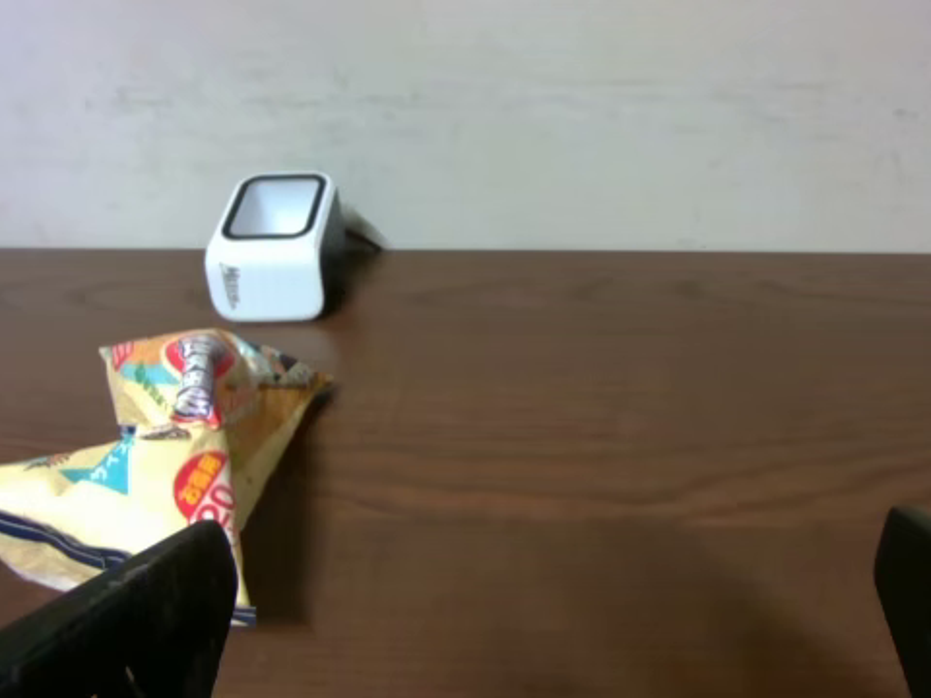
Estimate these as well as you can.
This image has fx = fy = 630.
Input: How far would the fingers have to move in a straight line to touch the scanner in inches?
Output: 17.5
